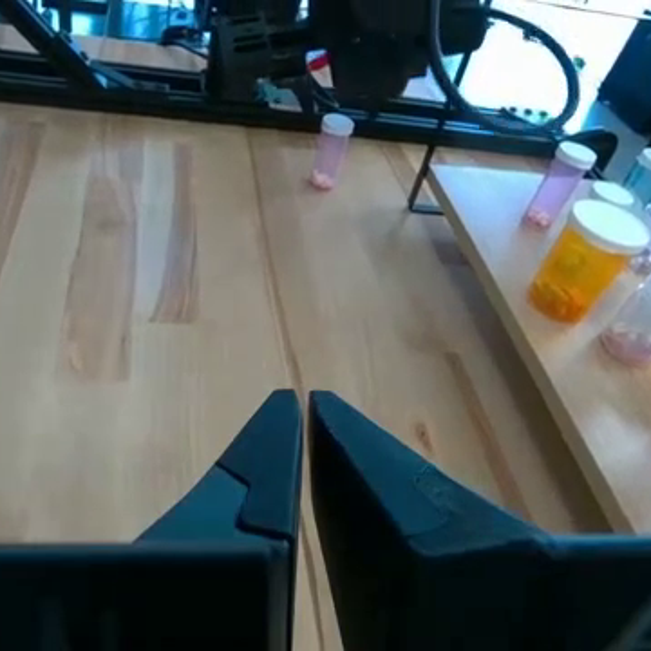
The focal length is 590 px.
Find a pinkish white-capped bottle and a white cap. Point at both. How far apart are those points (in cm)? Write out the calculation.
Pinkish white-capped bottle: at (337, 127), depth ≈ 49.1 cm
White cap: at (610, 226), depth ≈ 33.9 cm
Difference in the image plane ≈ 17.6 cm
Depth difference = 49.1 - 33.9 = 15.2 cm
Straight-line distance = sqrt(difference in the image plane^2 + depth difference^2) = sqrt(17.6^2 + 15.2^2) = 23.3 cm
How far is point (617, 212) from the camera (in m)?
0.350
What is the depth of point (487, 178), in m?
0.495
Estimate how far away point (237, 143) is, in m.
0.562
